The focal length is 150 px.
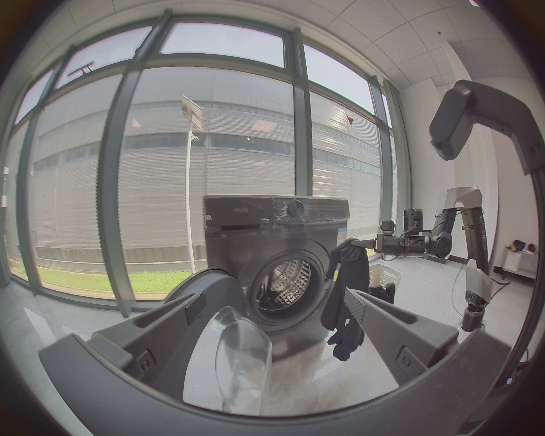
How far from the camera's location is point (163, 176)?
0.87 m

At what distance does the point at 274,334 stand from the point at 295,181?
1107 millimetres

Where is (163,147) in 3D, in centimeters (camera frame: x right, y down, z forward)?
(-78.7, -50.3, 84.6)

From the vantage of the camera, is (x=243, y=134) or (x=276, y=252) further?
(x=243, y=134)

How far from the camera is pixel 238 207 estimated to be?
1.421 ft

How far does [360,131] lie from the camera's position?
1.57m

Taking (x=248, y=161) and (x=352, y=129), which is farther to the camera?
(x=352, y=129)

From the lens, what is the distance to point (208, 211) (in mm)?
399

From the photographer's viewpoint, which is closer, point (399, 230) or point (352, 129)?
point (352, 129)

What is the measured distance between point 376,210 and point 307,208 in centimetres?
189.2

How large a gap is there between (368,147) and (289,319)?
7.034ft

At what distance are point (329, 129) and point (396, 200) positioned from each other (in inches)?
59.97

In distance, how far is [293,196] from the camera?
1.686 feet

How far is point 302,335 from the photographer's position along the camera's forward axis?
618 millimetres

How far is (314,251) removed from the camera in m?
0.58

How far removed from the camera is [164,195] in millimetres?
888

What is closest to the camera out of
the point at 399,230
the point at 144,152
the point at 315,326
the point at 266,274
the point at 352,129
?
the point at 266,274

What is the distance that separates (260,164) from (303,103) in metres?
0.68

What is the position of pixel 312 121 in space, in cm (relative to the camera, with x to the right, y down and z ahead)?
(38.9, -93.8, 125.6)

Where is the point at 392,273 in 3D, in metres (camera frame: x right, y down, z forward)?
(0.894, 0.417, 0.871)

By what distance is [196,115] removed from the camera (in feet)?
2.95

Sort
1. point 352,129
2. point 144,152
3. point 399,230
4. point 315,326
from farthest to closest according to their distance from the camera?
point 399,230 > point 352,129 > point 144,152 > point 315,326

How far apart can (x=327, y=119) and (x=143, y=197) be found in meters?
1.81
